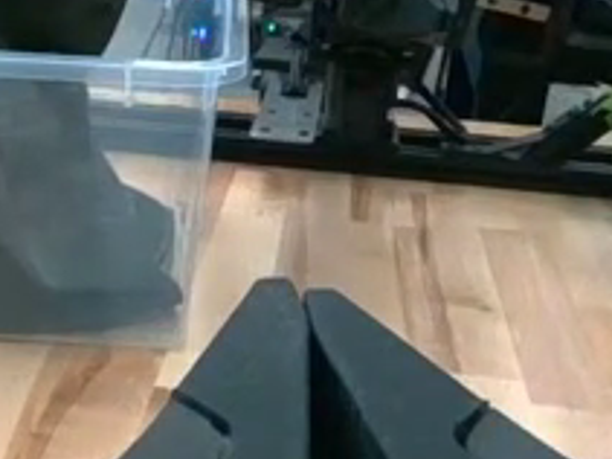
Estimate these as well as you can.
please estimate depth for the point at (x=401, y=271)
Measure in m. Reply in plain English. The distance between the lens and the point at (x=401, y=271) is 0.585 m.
At what distance from the camera does the point at (x=97, y=260) appear? Measure in m. Reply in plain English. From the look of it, the point at (x=97, y=260) is 0.451 m from the camera.
distance from camera to the point at (x=335, y=106)? Measure in m. Reply in plain English. From the viewpoint of this photo, the point at (x=335, y=106) is 0.727 m away.
